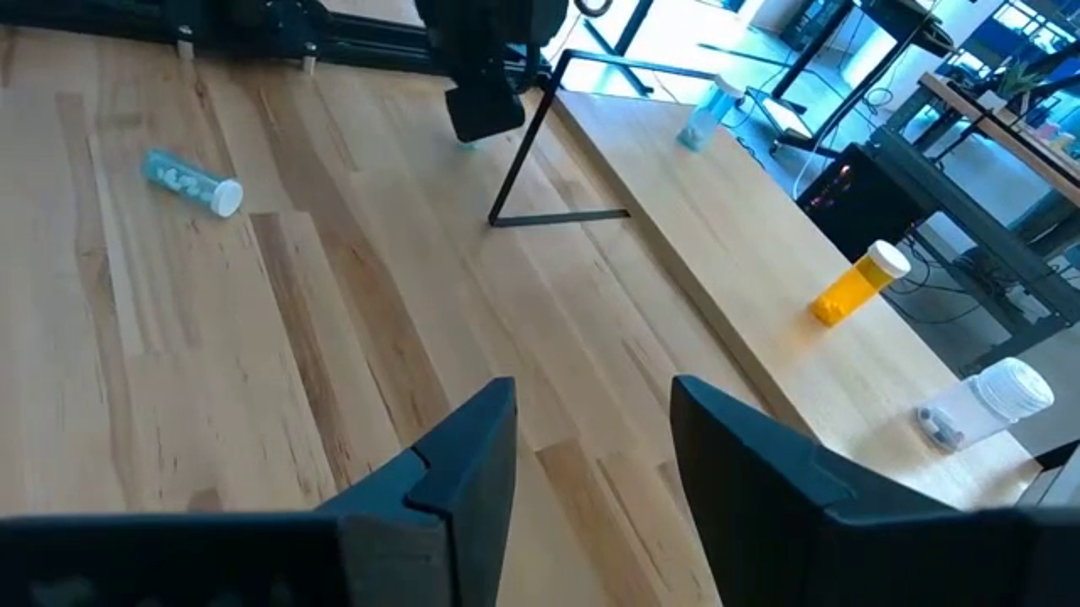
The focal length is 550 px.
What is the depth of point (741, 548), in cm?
7.7
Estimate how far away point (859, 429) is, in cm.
31.7
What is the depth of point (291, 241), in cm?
41.4
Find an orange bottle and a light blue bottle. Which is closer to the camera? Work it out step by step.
Orange bottle: at (883, 267), depth ≈ 33.9 cm
Light blue bottle: at (215, 193), depth ≈ 39.1 cm
Depths: 33.9 < 39.1
Answer: orange bottle
